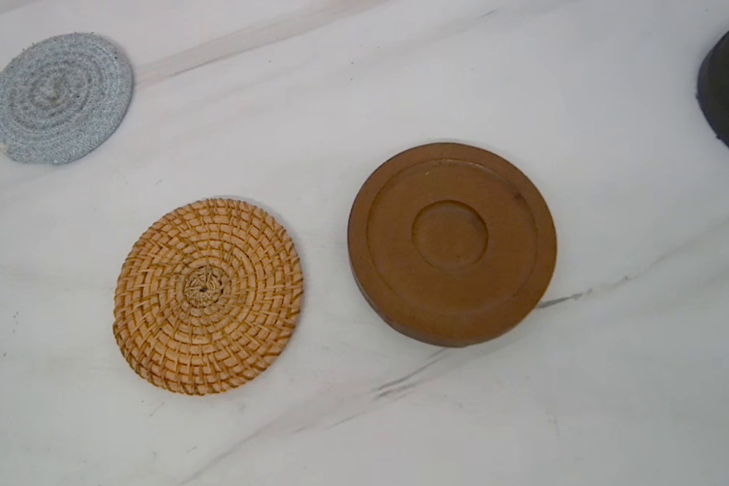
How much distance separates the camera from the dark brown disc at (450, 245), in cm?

26.8 centimetres.

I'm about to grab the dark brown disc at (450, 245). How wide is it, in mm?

Maybe 108 millimetres.

